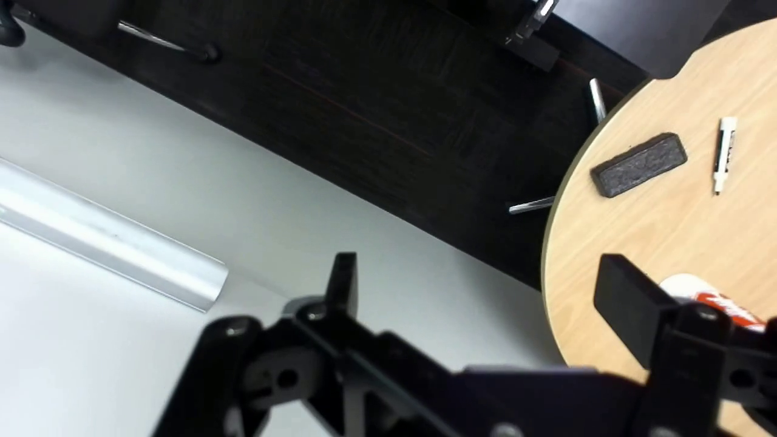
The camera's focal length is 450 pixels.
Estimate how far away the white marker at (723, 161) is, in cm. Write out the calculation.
Actual size ~ 11.6 cm
Endpoints: (719, 194), (729, 117)
Size in pixels = sqrt((729 - 719)**2 + (194 - 117)**2) = 78 px
Depth = focal length * actual size / size in pixels = 450 * 11.6 / 78 = 66.9 cm
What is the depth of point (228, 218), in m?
0.81
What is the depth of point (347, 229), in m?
1.08
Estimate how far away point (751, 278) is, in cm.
73.0
